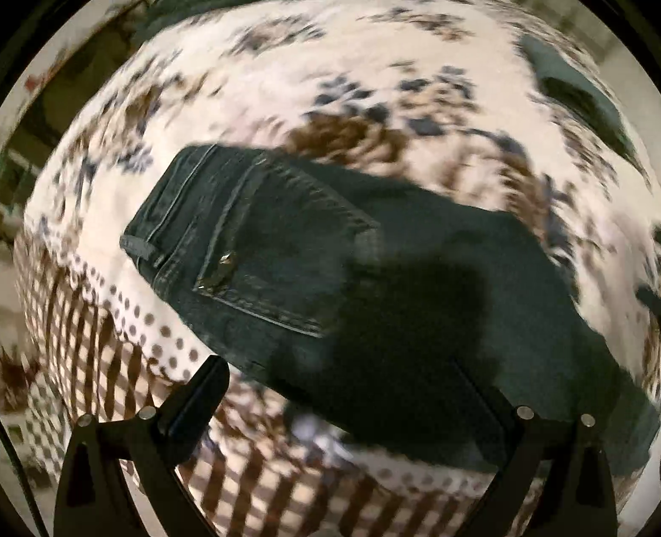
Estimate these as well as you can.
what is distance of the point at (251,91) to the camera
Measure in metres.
It's roughly 0.251 metres from the lens.
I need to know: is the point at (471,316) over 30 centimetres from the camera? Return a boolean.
False
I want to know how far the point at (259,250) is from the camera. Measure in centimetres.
Its depth is about 18.1 centimetres.
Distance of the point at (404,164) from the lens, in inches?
8.3 inches from the camera.
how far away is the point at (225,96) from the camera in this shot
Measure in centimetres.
About 25.3 centimetres from the camera.
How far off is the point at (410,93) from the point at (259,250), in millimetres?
~242 millimetres
